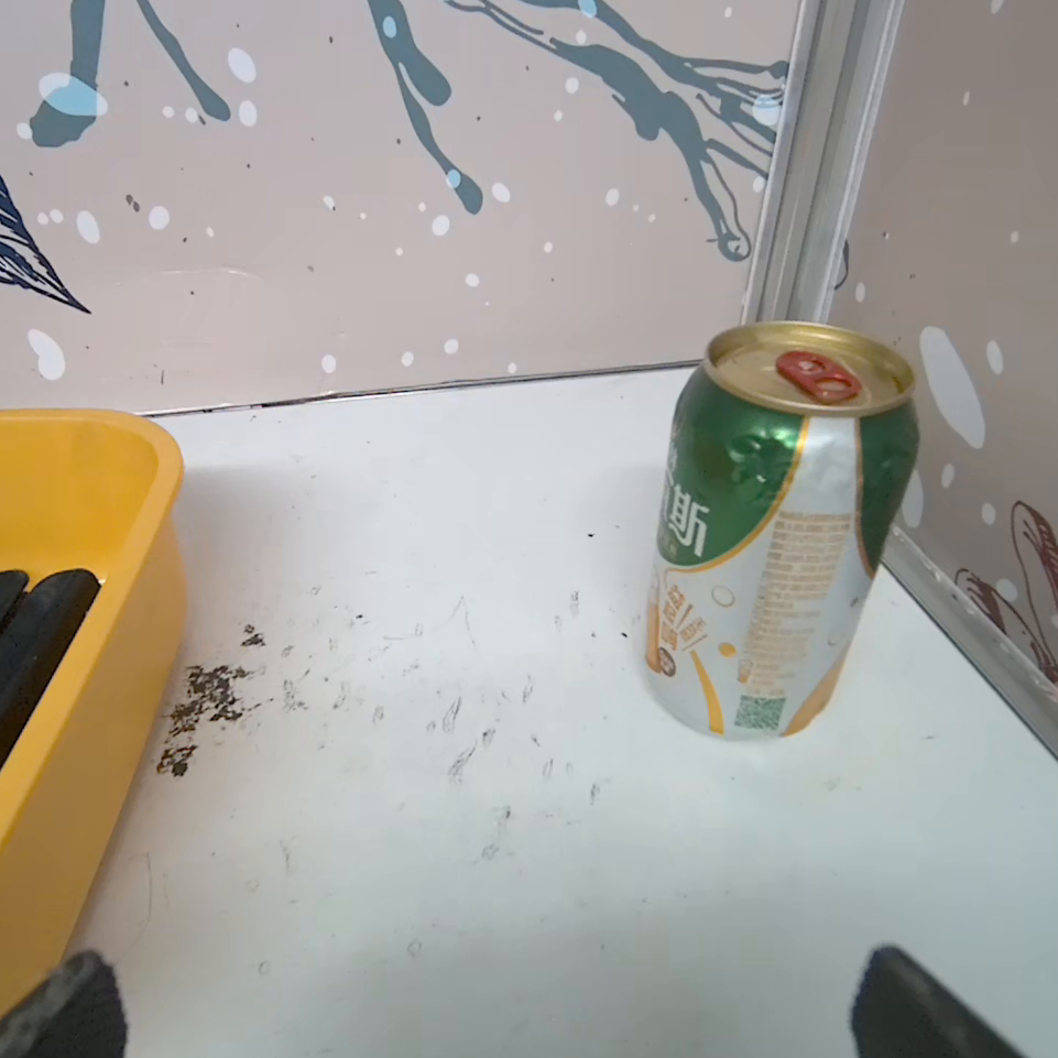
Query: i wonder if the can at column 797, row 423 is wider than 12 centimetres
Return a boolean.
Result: False
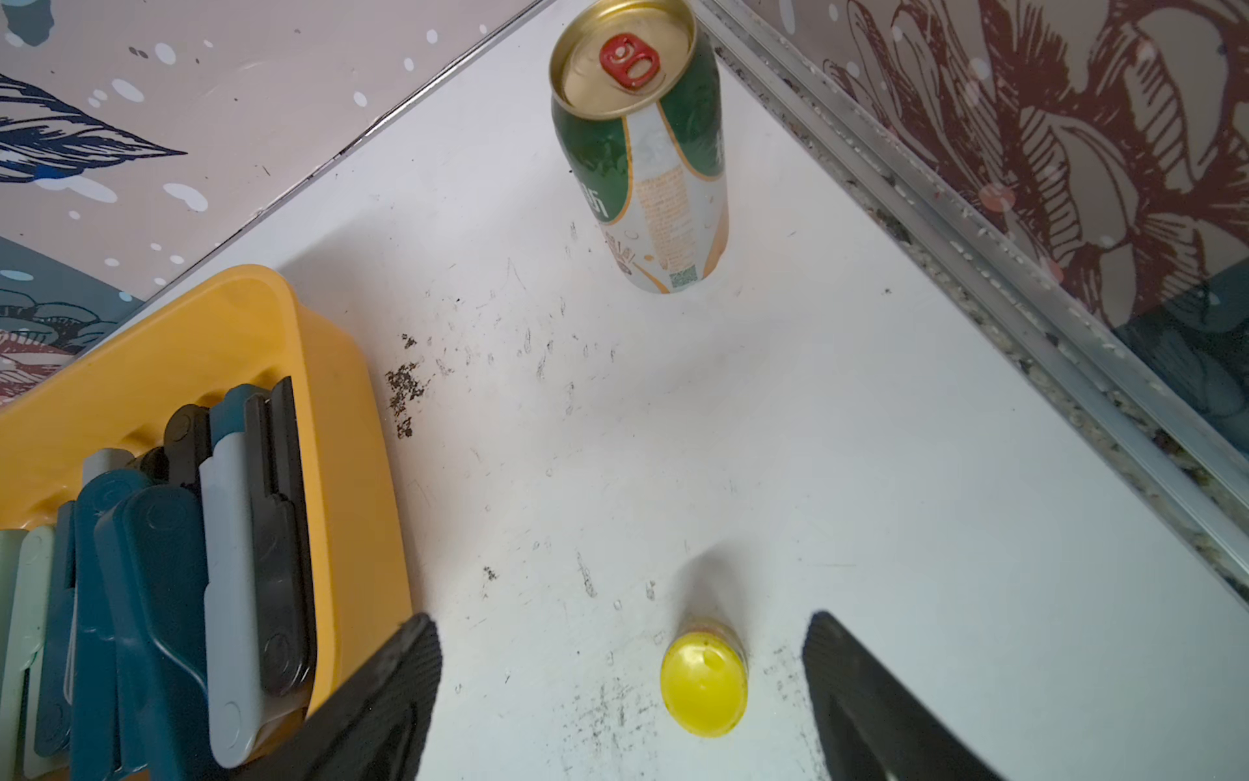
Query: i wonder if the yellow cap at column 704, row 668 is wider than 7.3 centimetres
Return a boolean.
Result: False
